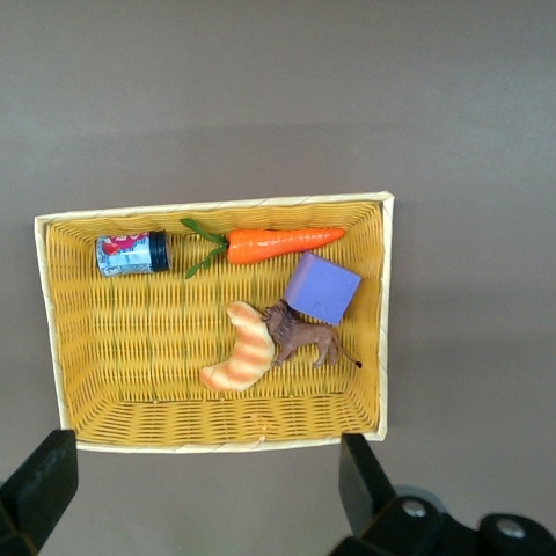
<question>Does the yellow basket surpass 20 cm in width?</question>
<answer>Yes</answer>
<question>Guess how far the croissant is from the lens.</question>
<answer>~53.8 cm</answer>
